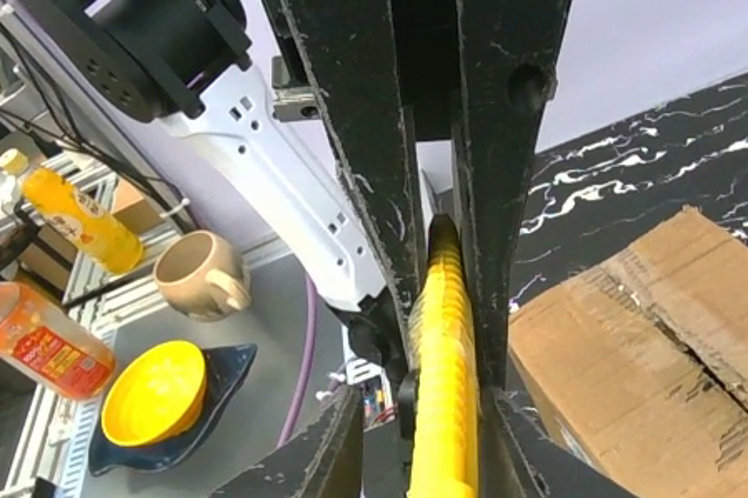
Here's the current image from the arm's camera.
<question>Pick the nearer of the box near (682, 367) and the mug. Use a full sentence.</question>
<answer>In the comparison between the box near (682, 367) and the mug, the closer to the camera is the box.</answer>
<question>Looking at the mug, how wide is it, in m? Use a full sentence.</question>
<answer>The true width of the mug is 0.098 m.</answer>
